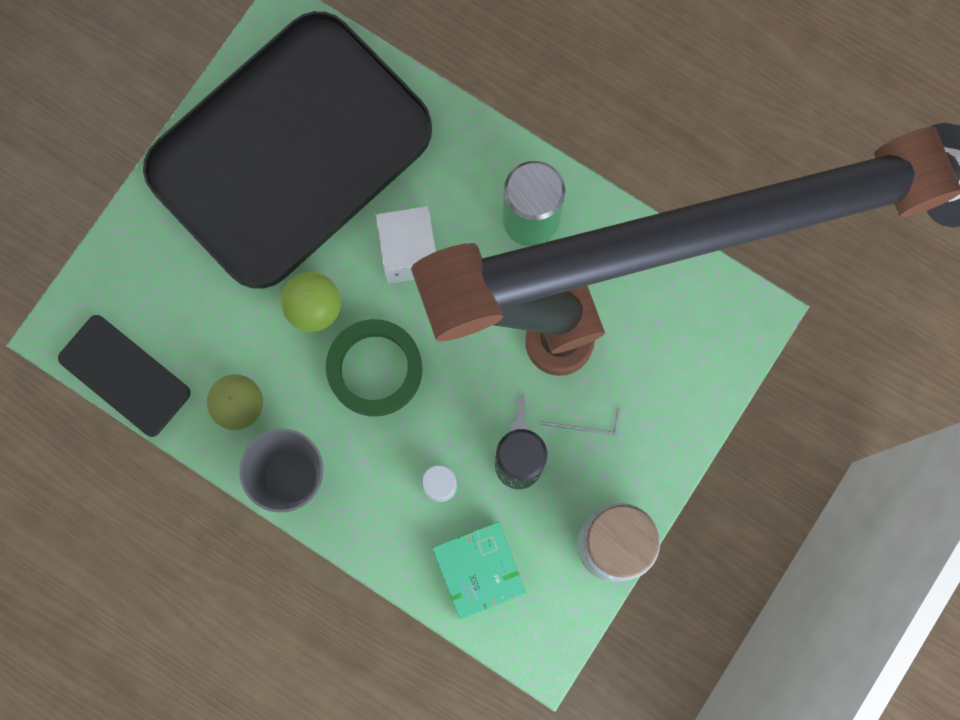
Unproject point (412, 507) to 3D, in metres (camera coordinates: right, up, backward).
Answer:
(-0.075, -0.164, -1.593)

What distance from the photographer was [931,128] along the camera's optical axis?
50.86 inches

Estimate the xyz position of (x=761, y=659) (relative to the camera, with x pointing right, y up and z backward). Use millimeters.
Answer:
(389, -413, -1971)

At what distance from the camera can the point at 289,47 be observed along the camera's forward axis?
1679 mm

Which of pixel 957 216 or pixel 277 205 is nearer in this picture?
pixel 957 216

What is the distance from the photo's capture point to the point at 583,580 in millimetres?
1579

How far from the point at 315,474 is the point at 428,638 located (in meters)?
0.665

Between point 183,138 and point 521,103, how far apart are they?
795mm

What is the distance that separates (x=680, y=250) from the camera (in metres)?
1.219

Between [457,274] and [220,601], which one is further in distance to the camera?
[220,601]

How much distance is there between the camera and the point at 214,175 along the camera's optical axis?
165.4cm

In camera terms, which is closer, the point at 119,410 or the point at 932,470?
the point at 119,410

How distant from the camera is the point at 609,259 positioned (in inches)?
47.07

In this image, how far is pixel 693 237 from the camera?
1218 millimetres

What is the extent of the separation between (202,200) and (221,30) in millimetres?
787

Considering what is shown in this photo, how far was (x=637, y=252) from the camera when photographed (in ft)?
3.948

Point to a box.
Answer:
(404, 241)

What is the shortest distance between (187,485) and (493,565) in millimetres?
815

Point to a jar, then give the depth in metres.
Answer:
[618,543], 1.466 metres
